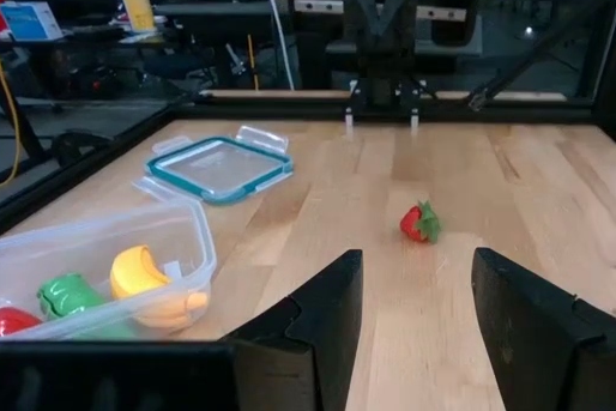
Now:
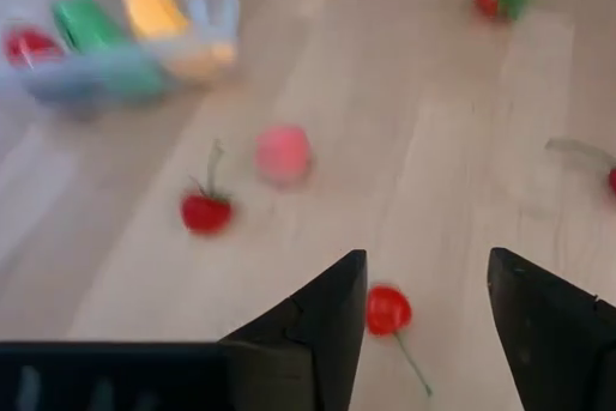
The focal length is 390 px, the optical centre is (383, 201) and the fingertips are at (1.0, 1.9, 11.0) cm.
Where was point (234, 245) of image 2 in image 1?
out of view
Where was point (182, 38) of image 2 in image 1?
[160, 293]
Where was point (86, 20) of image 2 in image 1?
[73, 293]
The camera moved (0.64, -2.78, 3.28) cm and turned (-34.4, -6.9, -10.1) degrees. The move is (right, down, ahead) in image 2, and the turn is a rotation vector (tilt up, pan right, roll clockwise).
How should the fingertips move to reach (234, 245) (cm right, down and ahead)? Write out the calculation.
In image 1: out of view, so can't triangulate
Depth ≈ 21.4 cm
Right of the camera = (x − centre x) × depth ÷ focal length = (234 − 383) × 21.4 ÷ 390 = -8.2 cm
Down from the camera = (y − centre y) × depth ÷ focal length = (245 − 201) × 21.4 ÷ 390 = 2.4 cm
Offset = (right, down, depth) − fingertips = (-8.2, 2.4, 21.4) − (1.0, 1.9, 11.0) = (-9.2, 0.5, 10.4) cm
Between the fingers? no
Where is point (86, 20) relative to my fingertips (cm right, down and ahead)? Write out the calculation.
In image 1: (73, 293)
Lens distortion: small
With the camera's turn undone = (73, 293) rotated by (34.4, 6.9, 10.1) degrees = (132, 0)
Disparity in x = 132 − 86 = 46 px
Pixels from centre = 132 − 383 = -251 px
Depth = (focal length × move right − pixels from centre × move ahead) ÷ disparity = (390 × 0.64 − (-251) × 3.28) ÷ 46 = (249.6 − (-823.28)) ÷ 46 = 1072.88 ÷ 46 = 23.3 cm
Right of the camera ≈ -18.0 cm
Down from the camera ≈ -11.0 cm
Offset = (right, down, depth) − fingertips = (-18.0, -11.0, 23.3) − (1.0, 1.9, 11.0) = (-19.0, -12.9, 12.3) cm
Between the fingers? no
